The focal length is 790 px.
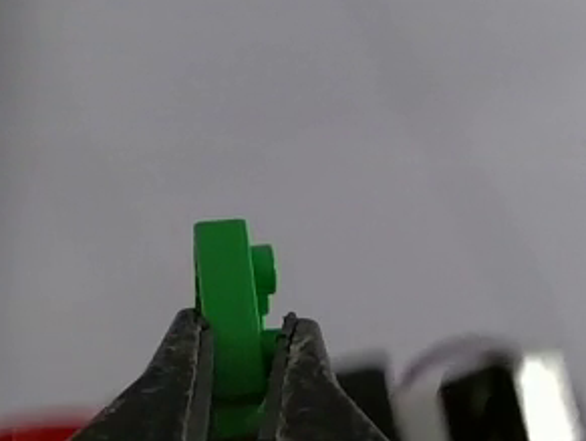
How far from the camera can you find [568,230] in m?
0.850

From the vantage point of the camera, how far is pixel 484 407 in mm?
276

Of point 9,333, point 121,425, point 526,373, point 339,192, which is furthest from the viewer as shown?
point 339,192

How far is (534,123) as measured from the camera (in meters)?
0.869

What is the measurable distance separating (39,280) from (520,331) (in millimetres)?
497

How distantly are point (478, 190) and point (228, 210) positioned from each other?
26.7 cm

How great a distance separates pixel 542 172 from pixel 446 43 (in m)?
0.176

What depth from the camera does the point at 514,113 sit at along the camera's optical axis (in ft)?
2.852

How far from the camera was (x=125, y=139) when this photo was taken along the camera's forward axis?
827 mm

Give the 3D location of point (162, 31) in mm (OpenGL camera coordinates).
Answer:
(-141, 203, -854)

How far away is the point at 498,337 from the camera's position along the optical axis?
823mm

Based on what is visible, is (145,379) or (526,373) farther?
(526,373)

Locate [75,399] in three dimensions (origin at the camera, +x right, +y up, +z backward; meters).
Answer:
(-0.215, -0.177, -0.774)

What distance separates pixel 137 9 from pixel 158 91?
9.6 cm

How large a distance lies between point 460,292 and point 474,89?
0.224 meters

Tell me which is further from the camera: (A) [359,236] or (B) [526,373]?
(A) [359,236]

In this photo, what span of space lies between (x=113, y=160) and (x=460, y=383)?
0.606 meters

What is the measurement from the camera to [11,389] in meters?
0.768

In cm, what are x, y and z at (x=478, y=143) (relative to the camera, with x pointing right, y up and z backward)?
(20.0, 8.2, -86.0)

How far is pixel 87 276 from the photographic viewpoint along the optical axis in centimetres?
79.6

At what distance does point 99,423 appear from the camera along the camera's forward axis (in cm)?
8.7

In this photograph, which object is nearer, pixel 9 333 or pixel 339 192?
pixel 9 333

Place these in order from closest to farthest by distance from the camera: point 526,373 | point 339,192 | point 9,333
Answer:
point 526,373 → point 9,333 → point 339,192
